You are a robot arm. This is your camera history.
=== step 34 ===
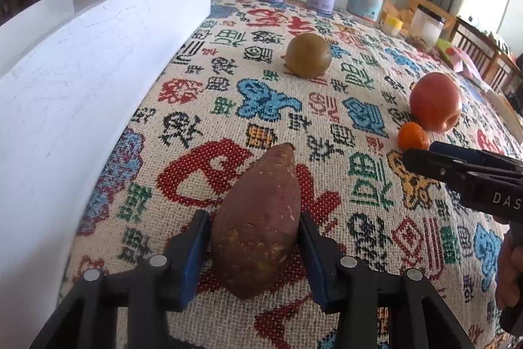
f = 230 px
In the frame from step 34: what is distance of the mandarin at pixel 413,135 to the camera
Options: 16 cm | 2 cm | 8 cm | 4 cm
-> 16 cm
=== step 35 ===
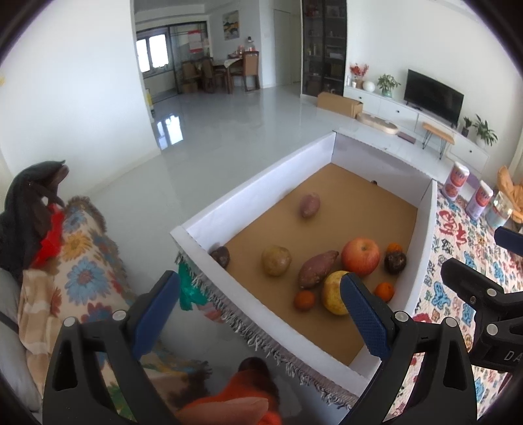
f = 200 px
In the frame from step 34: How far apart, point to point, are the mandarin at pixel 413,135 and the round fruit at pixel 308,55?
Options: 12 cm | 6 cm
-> 12 cm
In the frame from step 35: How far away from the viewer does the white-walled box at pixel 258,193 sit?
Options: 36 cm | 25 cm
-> 36 cm
